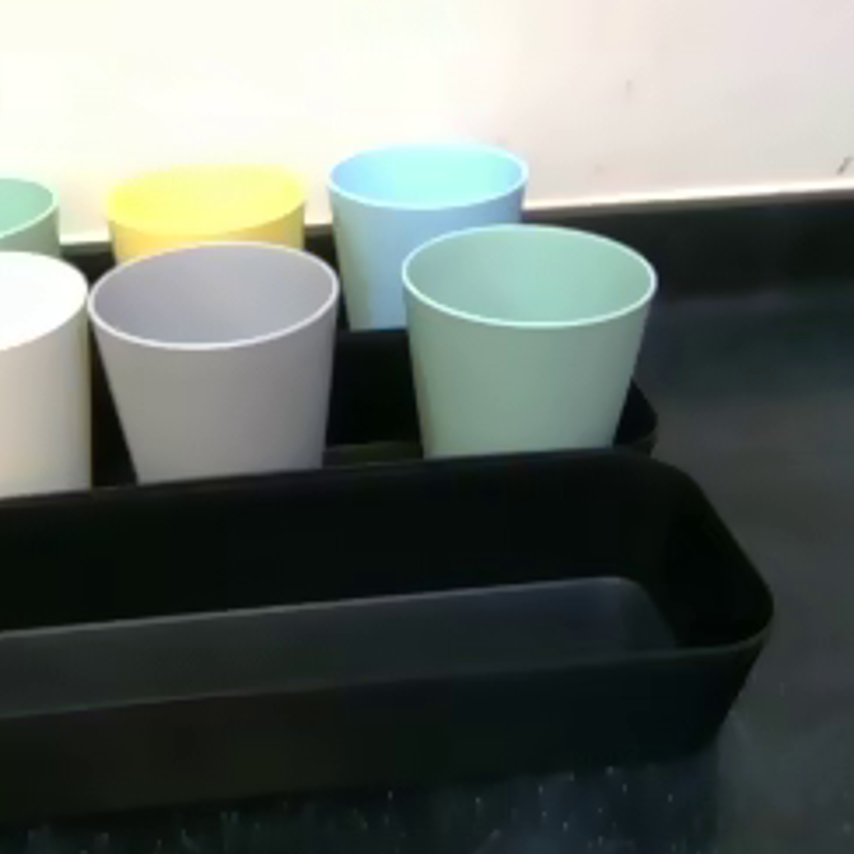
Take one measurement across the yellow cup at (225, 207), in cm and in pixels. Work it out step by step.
Actual size: about 6.8 cm
Endpoints: (109, 217), (301, 201)
Size in the image = sqrt((301 - 109)^2 + (217 - 201)^2) = 193 px
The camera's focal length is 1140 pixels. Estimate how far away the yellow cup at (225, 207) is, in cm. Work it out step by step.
Depth = focal length * actual size / size in the image = 1140 * 6.8 / 193 = 40.2 cm
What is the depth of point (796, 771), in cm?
28.8
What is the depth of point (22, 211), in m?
0.435
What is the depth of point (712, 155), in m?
0.499
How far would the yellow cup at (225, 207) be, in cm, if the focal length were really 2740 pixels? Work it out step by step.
Depth = focal length * actual size / size in the image = 2740 * 6.8 / 193 = 96.5 cm
